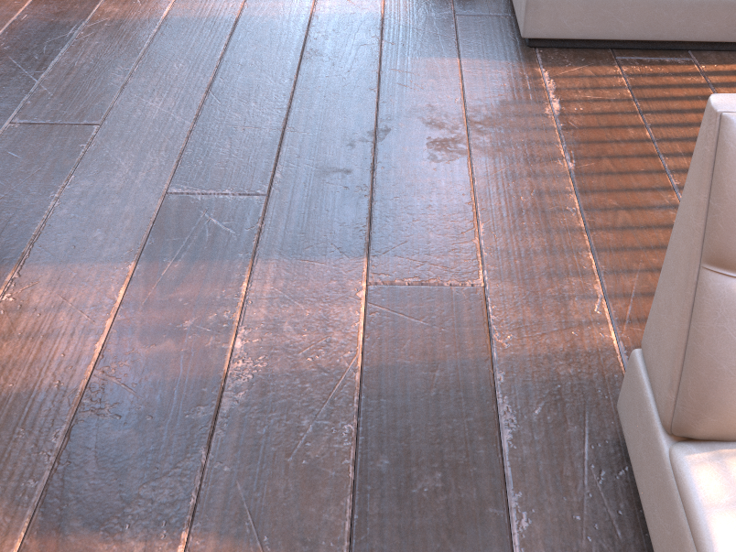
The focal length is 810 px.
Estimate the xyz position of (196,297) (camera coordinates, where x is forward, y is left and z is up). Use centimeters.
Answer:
(218, 45, -5)

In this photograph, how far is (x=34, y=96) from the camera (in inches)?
118

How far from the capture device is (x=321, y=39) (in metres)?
3.36

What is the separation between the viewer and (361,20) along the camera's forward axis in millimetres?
3503

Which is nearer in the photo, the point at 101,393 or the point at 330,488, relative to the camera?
the point at 330,488

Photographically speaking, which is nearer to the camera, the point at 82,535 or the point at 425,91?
the point at 82,535

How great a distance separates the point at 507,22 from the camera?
3485mm

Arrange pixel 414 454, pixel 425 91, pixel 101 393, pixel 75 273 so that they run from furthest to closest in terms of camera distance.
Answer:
1. pixel 425 91
2. pixel 75 273
3. pixel 101 393
4. pixel 414 454

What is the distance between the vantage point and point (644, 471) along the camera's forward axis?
161 centimetres

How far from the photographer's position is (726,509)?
1.34m

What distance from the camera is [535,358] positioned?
2005 mm

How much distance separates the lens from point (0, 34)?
3.40 m

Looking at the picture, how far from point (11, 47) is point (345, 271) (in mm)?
1979

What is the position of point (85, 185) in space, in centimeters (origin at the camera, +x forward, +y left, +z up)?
(257, 89, 29)

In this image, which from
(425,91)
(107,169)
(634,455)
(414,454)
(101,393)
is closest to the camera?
(634,455)

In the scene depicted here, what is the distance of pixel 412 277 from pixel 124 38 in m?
1.90

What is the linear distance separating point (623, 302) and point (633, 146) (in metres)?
0.81

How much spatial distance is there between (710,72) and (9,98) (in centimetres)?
269

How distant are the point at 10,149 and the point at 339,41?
53.3 inches

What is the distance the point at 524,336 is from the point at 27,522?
1183 millimetres

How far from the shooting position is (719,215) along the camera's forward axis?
1269 millimetres

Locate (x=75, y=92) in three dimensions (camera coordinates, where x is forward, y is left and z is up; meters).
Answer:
(3.02, 1.09, 0.68)

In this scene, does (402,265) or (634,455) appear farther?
(402,265)
